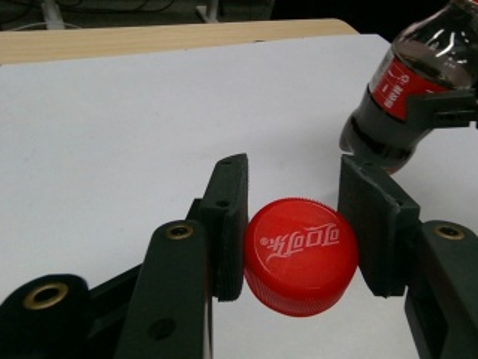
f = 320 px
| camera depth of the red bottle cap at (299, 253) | 8.6 centimetres |
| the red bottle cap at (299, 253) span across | 3.0 centimetres |
